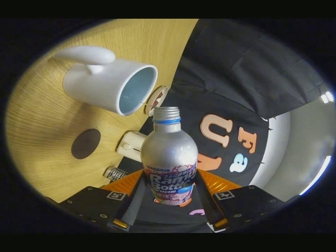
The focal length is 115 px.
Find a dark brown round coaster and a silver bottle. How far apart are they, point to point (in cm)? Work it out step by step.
Dark brown round coaster: pixel (86, 144), depth ≈ 20.5 cm
Silver bottle: pixel (169, 154), depth ≈ 10.2 cm
Difference across the image ≈ 18.3 cm
Depth difference = 20.5 − 10.2 = 10.3 cm
Distance = √(difference across the image² + depth difference²) = √(18.3² + 10.3²) = 21.0 cm
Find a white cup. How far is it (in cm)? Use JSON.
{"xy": [109, 84], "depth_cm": 7.9}
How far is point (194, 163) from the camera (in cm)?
11.5
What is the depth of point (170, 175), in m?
0.106
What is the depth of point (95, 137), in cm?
23.4
